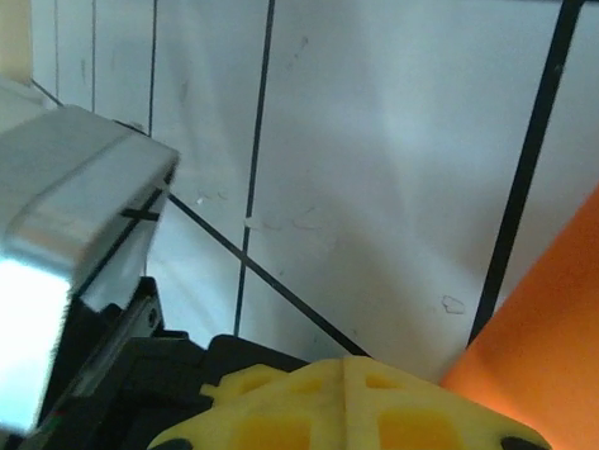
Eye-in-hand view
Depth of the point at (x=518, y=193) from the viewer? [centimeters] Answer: It's 9.9 centimeters away.
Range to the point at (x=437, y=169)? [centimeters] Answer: Roughly 11.5 centimeters from the viewpoint.
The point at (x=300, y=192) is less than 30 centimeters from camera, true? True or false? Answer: true
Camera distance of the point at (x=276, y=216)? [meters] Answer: Looks like 0.173 meters.
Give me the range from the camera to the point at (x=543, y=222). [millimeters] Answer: The point at (x=543, y=222) sits about 96 millimeters away.
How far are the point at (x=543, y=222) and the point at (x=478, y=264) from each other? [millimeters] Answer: Close to 19 millimeters.
